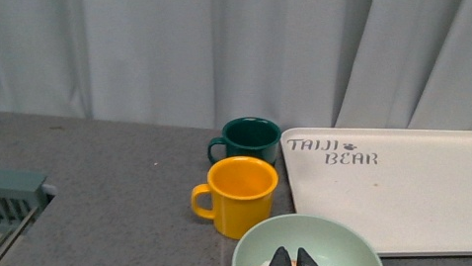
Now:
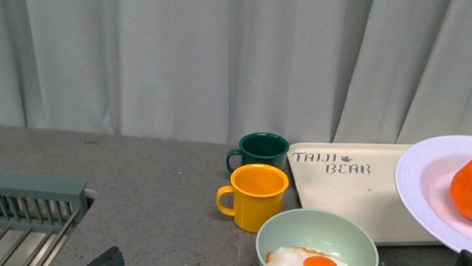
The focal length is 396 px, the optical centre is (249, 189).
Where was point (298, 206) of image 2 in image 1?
[291, 205]
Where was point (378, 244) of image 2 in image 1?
[385, 255]
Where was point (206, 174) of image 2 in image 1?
[186, 166]
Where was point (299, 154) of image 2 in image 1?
[295, 141]
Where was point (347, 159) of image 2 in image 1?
[350, 147]
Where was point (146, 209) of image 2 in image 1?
[112, 209]
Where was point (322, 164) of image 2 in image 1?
[321, 153]
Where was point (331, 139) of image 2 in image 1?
[332, 123]
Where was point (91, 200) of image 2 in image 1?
[50, 197]
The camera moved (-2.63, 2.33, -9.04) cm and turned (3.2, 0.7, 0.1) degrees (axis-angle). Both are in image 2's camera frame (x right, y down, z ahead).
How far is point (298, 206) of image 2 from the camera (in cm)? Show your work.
Match in image 1: (291, 205)
Lens distortion: small
Corrected for the turn = (291, 205) rotated by (-3.2, -0.7, -0.1) degrees = (286, 227)
Parallax in y = 227 - 206 = 21 px
Pixels from centre = 227 - 189 = 38 px
Depth = (focal length * move down - pixels from centre * move ahead) / parallax = (396 * 2.33 - 38 * (-9.04)) / 21 = (922.68 - (-343.52)) / 21 = 1266.2 / 21 = 60.3 cm
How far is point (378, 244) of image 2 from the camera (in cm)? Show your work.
Match in image 1: (385, 255)
Lens distortion: small
Corrected for the turn = (385, 255) rotated by (-3.2, -0.7, -0.1) degrees = (381, 277)
Parallax in y = 277 - 244 = 33 px
Pixels from centre = 277 - 189 = 88 px
Depth = (focal length * move down - pixels from centre * move ahead) / parallax = (396 * 2.33 - 88 * (-9.04)) / 33 = (922.68 - (-795.52)) / 33 = 1718.2 / 33 = 52.1 cm
